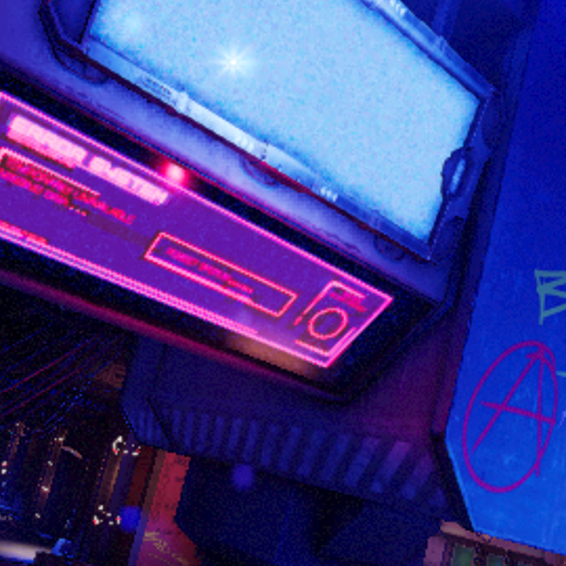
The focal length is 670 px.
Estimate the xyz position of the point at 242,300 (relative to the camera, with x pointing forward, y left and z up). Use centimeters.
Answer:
(595, 37, -20)

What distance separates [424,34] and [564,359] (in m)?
3.69

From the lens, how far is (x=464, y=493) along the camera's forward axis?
20.1ft

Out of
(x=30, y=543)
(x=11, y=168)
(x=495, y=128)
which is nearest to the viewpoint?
(x=11, y=168)

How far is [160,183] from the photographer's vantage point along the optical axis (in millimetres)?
5053

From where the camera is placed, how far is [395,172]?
5.77 metres

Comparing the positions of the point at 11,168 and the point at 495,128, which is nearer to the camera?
the point at 11,168

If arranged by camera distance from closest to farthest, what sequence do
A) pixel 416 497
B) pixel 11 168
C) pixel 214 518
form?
pixel 11 168 → pixel 416 497 → pixel 214 518

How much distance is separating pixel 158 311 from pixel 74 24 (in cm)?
238

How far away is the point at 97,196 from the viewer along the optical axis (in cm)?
497

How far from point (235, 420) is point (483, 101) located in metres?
4.91

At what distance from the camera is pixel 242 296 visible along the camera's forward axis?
19.4 ft

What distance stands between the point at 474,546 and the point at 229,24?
22.6 metres

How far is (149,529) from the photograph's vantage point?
107ft

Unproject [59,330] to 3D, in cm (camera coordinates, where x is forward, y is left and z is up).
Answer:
(2630, 895, -201)

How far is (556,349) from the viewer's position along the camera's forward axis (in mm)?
7186

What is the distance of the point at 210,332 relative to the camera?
6.07 m

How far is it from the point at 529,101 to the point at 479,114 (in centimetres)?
119

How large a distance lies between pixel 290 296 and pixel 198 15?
2407 millimetres

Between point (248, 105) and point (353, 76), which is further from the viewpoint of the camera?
point (353, 76)

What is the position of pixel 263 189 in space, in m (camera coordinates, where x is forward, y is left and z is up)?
(5.32, 0.17, 0.67)

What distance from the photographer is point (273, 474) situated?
28.8 feet
